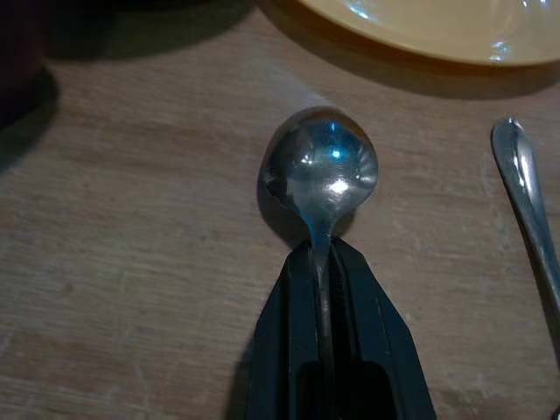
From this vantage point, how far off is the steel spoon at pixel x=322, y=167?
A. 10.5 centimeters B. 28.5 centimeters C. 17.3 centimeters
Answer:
A
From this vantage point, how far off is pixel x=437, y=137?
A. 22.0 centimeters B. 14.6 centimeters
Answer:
B
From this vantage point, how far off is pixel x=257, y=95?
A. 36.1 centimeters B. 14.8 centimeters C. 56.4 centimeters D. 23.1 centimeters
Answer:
B
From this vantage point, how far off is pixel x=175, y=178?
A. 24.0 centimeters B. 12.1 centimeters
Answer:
B
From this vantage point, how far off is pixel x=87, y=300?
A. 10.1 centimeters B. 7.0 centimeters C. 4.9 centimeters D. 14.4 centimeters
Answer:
A
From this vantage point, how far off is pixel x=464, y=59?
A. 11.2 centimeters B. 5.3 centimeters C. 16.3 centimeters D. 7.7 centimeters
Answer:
C
